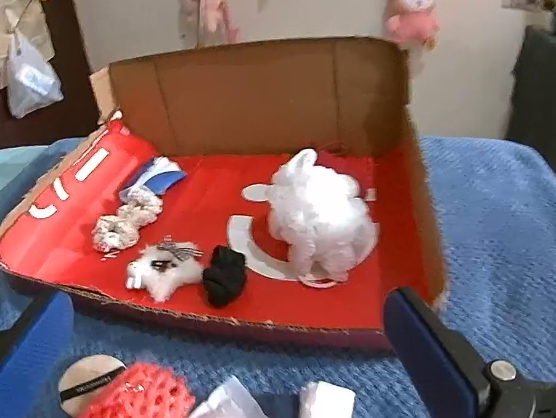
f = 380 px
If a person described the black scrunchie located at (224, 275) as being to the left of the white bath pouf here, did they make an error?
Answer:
no
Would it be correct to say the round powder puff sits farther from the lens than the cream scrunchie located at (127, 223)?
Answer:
no
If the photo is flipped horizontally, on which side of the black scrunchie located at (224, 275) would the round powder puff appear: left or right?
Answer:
right
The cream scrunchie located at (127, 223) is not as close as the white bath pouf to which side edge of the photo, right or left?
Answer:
right
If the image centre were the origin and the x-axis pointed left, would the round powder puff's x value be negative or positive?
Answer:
positive
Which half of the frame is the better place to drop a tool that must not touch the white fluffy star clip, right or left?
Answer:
right
